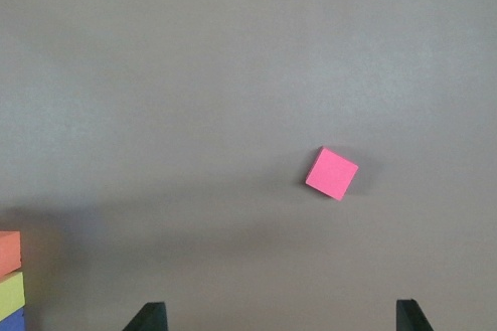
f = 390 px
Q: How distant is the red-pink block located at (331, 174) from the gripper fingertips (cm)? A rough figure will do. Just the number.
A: 42
